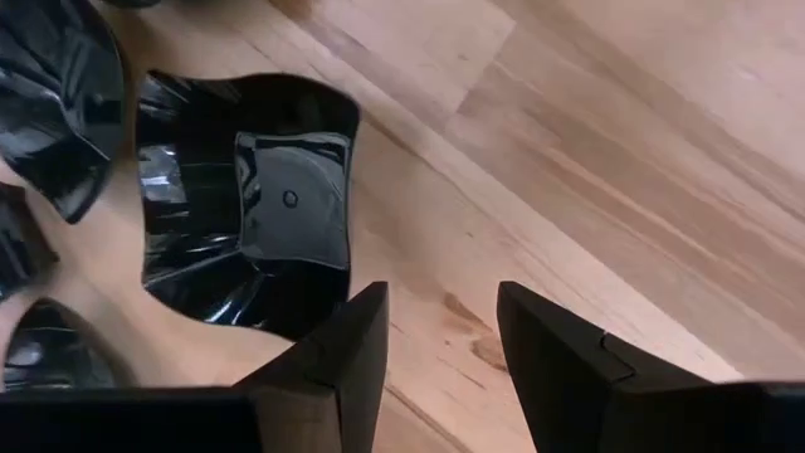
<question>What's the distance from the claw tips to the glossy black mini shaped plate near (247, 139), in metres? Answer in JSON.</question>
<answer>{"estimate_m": 0.101}</answer>
